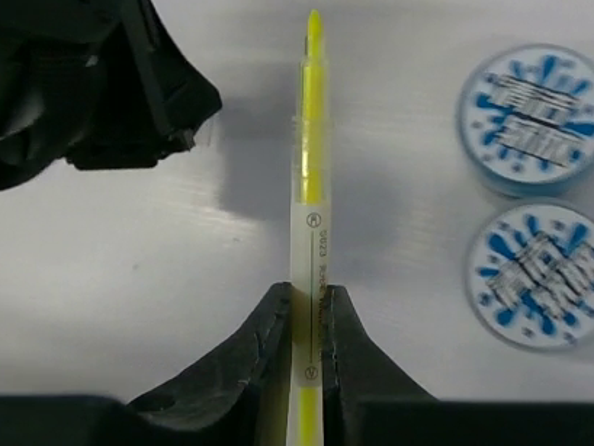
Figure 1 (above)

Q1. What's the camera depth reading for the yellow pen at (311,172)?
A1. around 5.4 inches

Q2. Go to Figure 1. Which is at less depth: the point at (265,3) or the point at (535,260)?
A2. the point at (535,260)

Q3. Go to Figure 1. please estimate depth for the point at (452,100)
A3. around 12.3 inches

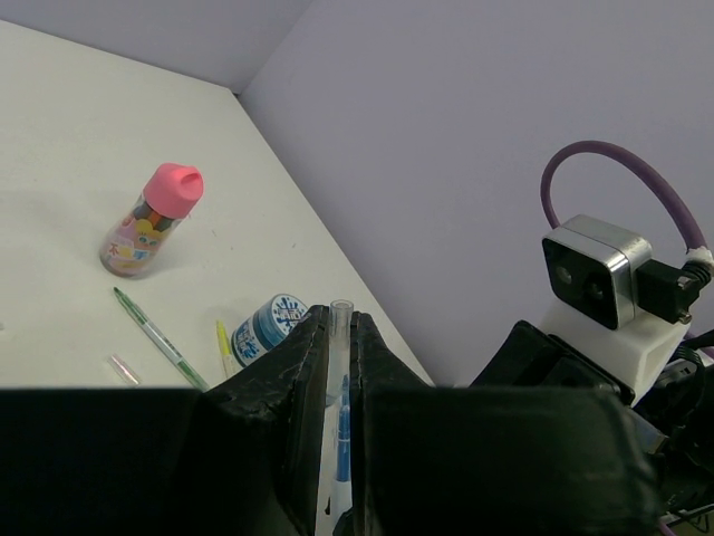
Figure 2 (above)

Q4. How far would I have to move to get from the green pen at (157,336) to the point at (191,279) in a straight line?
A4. around 3.7 inches

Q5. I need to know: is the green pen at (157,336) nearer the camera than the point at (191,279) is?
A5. yep

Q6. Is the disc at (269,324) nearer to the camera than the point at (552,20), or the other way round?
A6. the disc at (269,324)

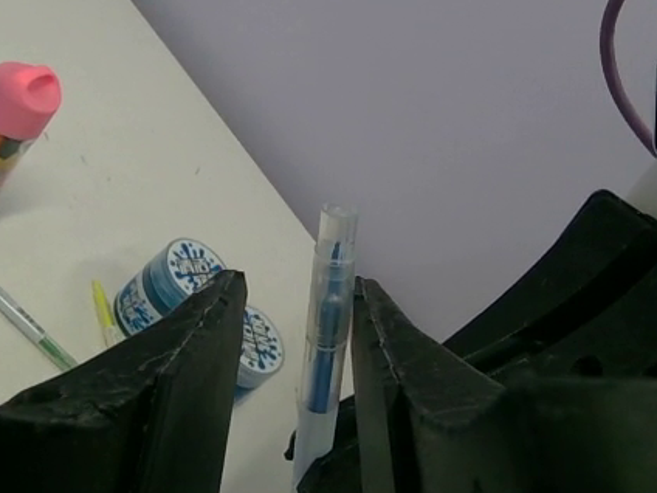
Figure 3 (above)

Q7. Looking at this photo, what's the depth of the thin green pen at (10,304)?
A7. around 16.0 inches

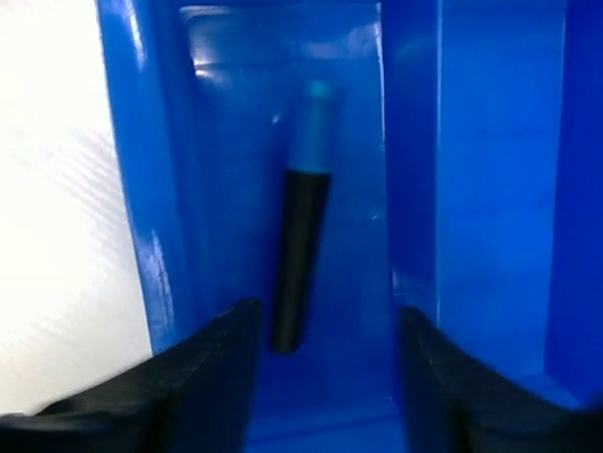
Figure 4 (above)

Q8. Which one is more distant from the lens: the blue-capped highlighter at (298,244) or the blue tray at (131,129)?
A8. the blue-capped highlighter

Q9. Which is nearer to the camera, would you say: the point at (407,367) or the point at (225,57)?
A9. the point at (407,367)

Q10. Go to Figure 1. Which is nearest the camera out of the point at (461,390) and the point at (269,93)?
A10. the point at (461,390)

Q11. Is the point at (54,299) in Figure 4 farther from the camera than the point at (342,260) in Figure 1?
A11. nope

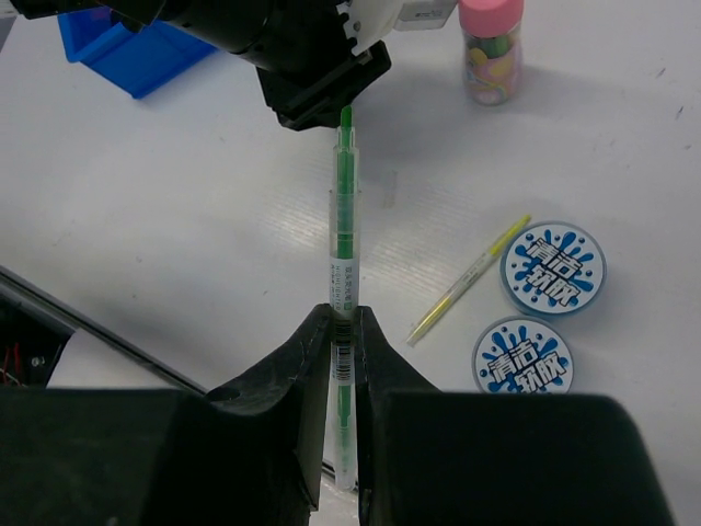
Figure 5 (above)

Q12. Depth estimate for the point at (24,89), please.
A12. around 22.7 inches

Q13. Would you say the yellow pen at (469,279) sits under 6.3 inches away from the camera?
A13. nope

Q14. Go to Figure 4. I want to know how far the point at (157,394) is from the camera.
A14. around 3.2 inches

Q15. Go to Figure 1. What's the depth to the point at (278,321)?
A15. around 4.4 inches

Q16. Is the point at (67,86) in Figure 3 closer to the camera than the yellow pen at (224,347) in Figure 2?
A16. nope

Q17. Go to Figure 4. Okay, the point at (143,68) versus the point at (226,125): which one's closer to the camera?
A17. the point at (143,68)

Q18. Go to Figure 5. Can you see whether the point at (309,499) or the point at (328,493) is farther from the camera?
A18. the point at (328,493)

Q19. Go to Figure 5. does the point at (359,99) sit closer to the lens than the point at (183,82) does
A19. yep

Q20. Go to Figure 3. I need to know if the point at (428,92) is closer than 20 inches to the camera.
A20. nope

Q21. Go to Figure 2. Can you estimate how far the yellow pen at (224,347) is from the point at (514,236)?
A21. around 18.8 inches

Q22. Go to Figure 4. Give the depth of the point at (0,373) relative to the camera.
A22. around 8.9 inches

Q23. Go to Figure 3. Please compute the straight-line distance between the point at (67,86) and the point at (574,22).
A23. around 21.0 inches

